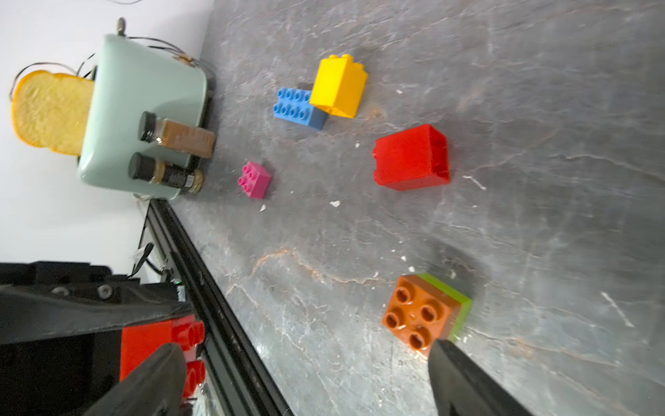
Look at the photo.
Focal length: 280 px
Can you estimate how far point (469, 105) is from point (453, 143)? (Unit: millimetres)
26

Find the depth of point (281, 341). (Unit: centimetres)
29.4

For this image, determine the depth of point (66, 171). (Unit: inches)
20.7

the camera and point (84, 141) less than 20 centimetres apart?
Nope

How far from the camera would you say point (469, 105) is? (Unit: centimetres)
19.6

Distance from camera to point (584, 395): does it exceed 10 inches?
Nope

